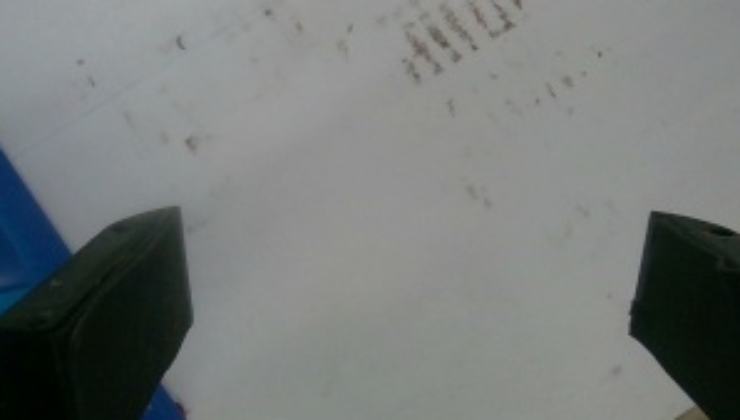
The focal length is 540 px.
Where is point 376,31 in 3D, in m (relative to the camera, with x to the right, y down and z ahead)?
(0.003, -0.091, 0.272)

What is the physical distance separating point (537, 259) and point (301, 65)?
157mm

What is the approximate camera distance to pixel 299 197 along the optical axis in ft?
0.890

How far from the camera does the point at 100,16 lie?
26.0 centimetres

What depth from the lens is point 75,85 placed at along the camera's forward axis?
0.260 meters

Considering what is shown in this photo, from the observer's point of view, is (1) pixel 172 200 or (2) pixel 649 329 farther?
(1) pixel 172 200

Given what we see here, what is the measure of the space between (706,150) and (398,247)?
17.2 centimetres

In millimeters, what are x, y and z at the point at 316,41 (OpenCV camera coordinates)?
(-27, -85, 270)

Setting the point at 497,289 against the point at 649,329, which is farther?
the point at 497,289

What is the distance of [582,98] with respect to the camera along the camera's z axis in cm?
28.3

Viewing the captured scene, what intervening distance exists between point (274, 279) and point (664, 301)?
0.206 metres

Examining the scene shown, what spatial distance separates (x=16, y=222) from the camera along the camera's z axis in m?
0.230

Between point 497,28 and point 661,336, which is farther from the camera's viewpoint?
point 497,28

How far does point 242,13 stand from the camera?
266 mm

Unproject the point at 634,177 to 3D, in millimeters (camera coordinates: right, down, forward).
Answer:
(139, -17, 286)

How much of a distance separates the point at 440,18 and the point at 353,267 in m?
0.135

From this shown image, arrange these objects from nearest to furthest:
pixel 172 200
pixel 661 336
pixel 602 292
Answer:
pixel 661 336 → pixel 172 200 → pixel 602 292

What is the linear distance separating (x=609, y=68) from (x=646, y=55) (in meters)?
0.022

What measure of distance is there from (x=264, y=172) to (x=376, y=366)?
0.373 feet

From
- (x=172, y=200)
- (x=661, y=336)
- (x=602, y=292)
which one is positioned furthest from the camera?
(x=602, y=292)

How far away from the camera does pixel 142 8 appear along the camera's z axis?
0.262 meters

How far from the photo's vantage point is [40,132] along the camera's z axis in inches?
10.19

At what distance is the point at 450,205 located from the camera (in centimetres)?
27.8
